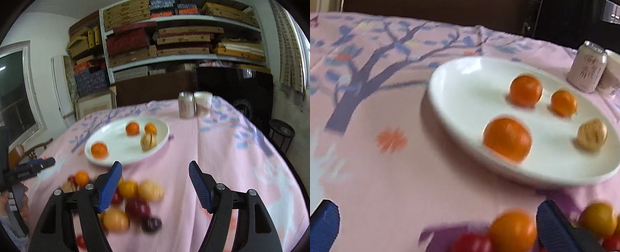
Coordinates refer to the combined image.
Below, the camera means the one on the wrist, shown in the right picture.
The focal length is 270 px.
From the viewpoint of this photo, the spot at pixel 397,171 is 229 mm away.
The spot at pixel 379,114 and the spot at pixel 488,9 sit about 1006 mm from each other.
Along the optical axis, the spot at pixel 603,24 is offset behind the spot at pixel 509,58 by 603 mm.
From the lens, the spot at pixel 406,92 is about 327 mm away.
